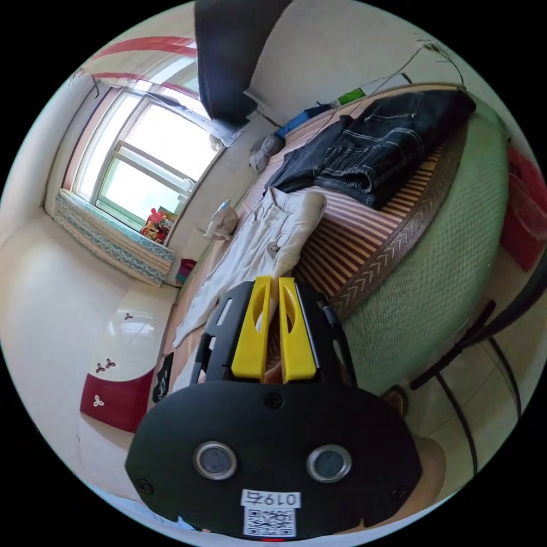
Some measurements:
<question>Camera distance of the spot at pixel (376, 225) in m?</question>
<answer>~0.2 m.</answer>
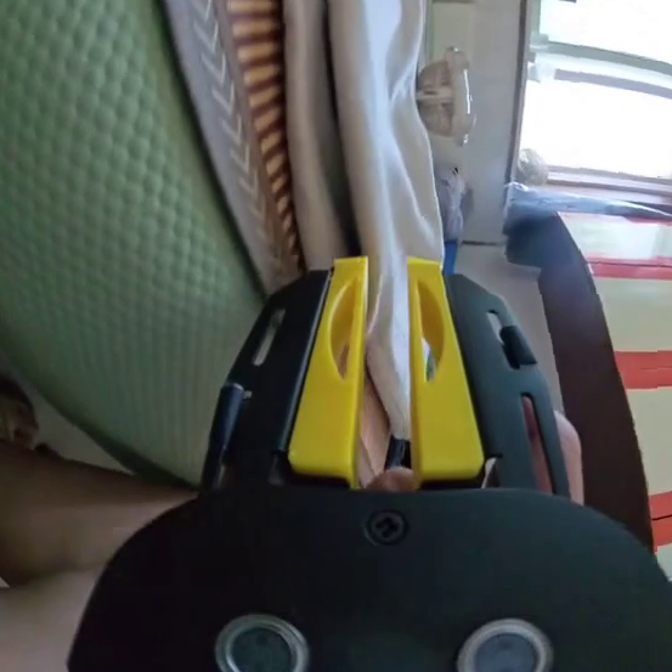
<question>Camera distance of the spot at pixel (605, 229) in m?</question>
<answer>~1.4 m.</answer>
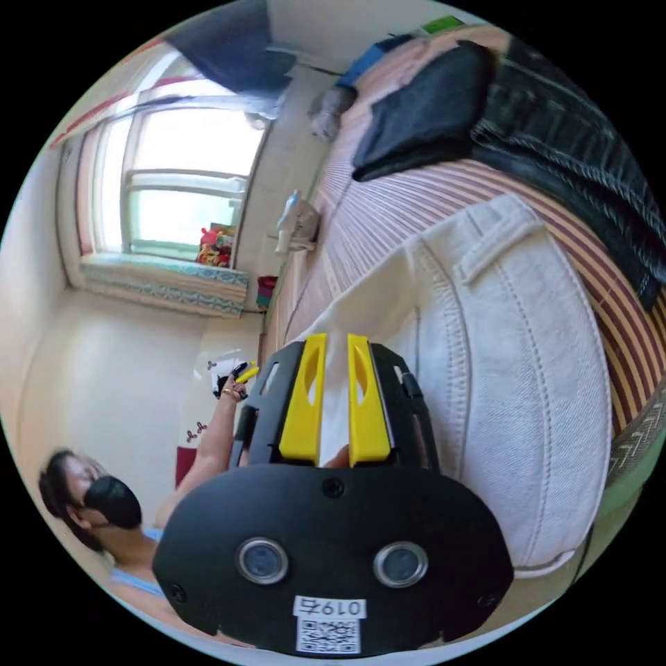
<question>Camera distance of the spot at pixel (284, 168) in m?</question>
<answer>~1.3 m.</answer>
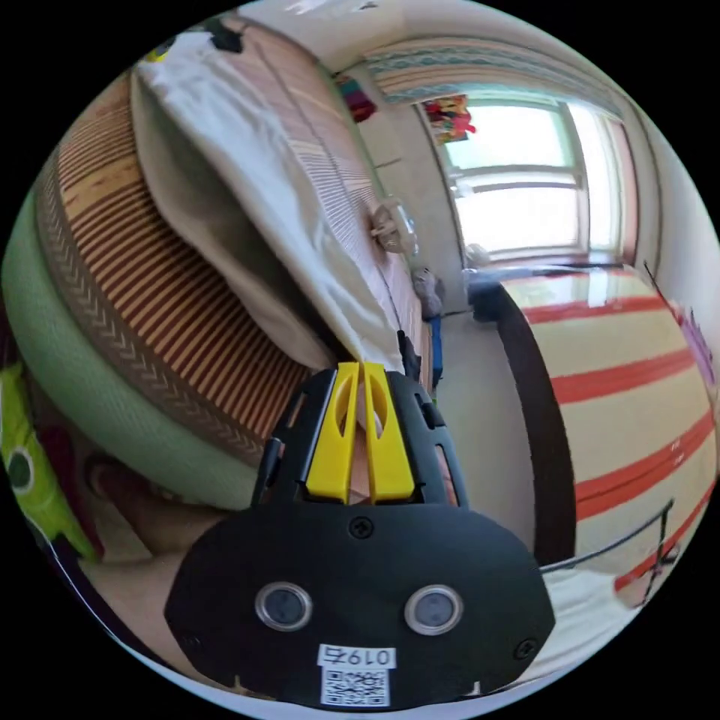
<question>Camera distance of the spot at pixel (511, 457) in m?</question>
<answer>~1.2 m.</answer>
